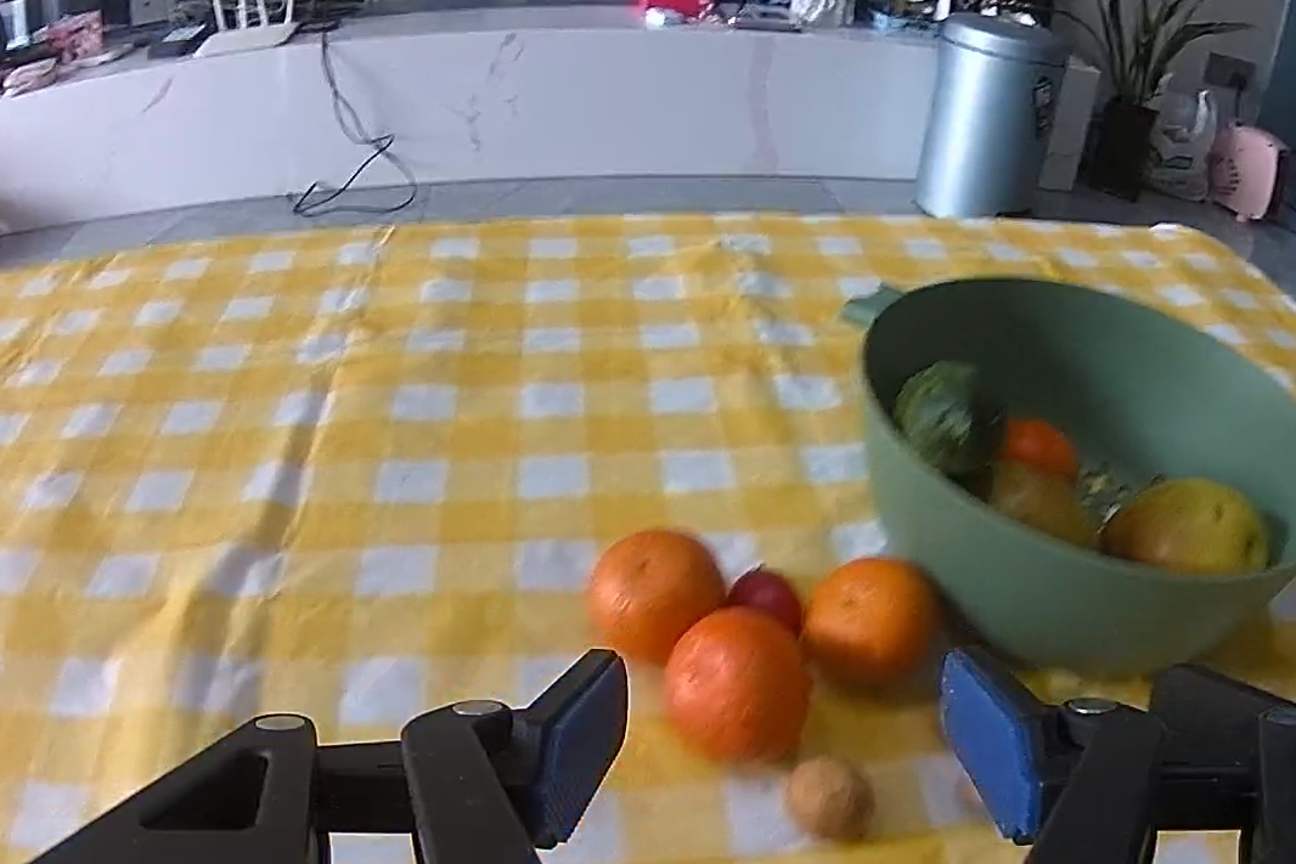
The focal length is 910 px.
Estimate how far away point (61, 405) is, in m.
0.367
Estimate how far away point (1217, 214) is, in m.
2.054
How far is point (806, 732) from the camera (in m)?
0.288
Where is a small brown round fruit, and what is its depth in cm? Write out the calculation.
Position in the image: (829, 800)
Endpoints: (784, 798), (873, 798)
Size in pixels = 873 - 784 = 89 px
Physical size ≈ 2.6 cm
Depth = focal length * physical size / size in pixels = 910 * 2.6 / 89 = 26.6 cm
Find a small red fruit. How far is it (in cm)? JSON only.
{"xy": [762, 586], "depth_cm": 30.6}
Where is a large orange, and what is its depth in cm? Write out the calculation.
Position in the image: (734, 679)
Endpoints: (737, 606), (737, 760)
Size in pixels = 760 - 606 = 154 px
Physical size ≈ 4.6 cm
Depth = focal length * physical size / size in pixels = 910 * 4.6 / 154 = 27.2 cm
